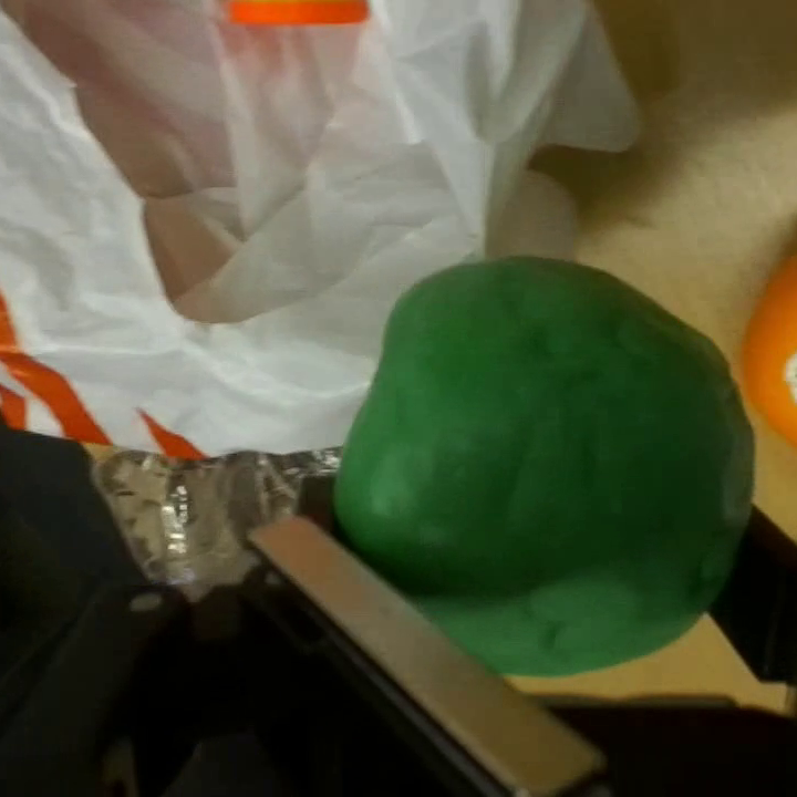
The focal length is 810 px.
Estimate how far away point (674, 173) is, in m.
0.290
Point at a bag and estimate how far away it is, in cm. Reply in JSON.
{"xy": [317, 365], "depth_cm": 26.8}
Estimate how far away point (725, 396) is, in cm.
13.4
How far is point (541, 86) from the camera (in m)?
0.226
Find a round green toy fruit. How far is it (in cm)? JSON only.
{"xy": [538, 443], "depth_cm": 12.3}
